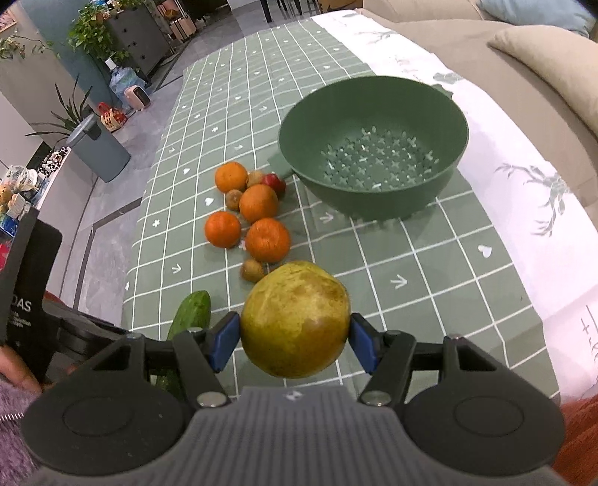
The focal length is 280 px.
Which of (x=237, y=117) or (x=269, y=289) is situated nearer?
(x=269, y=289)

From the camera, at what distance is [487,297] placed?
0.692ft

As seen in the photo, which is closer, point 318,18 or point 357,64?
point 357,64

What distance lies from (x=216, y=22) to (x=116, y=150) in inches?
142.56

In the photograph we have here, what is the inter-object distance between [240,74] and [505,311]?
710mm

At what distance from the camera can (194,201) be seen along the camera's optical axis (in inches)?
15.20

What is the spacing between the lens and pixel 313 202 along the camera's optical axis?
317 millimetres

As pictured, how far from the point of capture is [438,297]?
0.23 meters

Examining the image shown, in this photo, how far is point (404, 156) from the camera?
1.029ft

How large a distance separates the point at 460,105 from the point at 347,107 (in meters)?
0.19

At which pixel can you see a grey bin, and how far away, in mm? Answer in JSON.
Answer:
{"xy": [99, 149], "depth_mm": 1236}

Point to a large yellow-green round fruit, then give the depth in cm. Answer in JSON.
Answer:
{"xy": [296, 321], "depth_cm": 11.1}

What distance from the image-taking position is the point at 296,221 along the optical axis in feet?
1.03

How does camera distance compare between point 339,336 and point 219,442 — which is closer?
point 219,442

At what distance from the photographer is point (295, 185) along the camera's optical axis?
0.34 metres

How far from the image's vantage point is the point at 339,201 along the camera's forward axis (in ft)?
0.77

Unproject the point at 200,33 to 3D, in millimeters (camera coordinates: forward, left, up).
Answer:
(3061, 1430, 3276)

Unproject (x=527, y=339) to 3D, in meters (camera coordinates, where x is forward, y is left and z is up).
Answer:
(0.178, -0.209, -0.078)

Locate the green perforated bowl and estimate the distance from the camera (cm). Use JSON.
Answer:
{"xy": [373, 201], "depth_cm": 21.7}

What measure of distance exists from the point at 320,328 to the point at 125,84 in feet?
8.92

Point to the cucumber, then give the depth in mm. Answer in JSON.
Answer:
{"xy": [193, 314], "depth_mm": 255}
